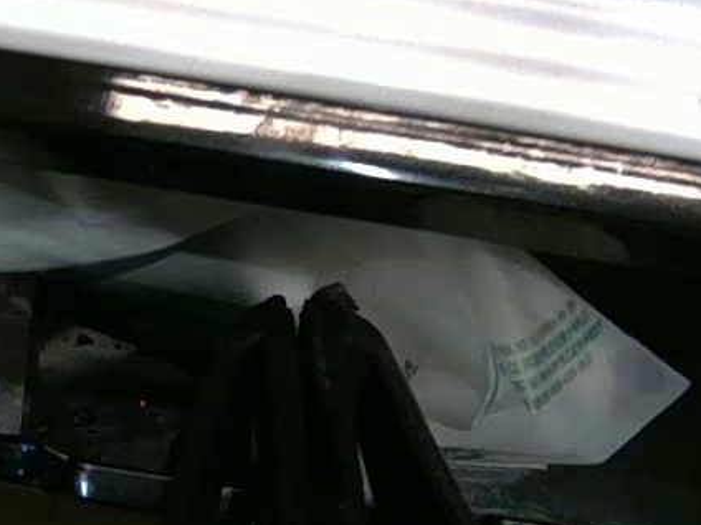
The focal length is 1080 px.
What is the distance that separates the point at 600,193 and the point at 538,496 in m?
0.06

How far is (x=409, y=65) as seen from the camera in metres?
0.10

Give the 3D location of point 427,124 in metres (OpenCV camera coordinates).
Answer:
(0.006, -0.012, 0.101)

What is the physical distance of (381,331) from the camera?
0.13 meters

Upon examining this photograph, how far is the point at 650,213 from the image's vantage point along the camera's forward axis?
10.2 centimetres

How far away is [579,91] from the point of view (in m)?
0.10

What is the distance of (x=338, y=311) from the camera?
12.6 cm

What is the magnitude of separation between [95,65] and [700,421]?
0.330ft

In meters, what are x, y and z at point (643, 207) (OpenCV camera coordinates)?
(0.026, -0.005, 0.102)

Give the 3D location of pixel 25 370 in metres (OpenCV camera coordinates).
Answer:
(-0.042, 0.014, 0.135)

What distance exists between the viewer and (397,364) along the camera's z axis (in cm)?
12.1

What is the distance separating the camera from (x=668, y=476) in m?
0.15

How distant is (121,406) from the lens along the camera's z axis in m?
0.14

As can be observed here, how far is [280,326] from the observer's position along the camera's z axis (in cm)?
12.5
